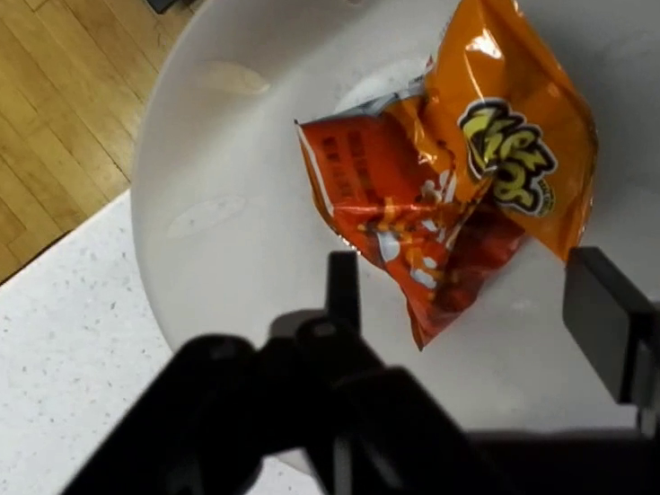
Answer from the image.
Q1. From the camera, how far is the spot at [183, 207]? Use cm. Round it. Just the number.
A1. 23

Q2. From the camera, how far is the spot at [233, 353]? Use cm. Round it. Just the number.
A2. 12

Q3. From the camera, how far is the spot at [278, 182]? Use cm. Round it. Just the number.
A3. 29

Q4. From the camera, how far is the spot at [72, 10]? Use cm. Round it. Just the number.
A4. 114

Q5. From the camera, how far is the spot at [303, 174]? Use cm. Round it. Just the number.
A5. 29

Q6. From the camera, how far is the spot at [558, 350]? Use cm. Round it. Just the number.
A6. 27

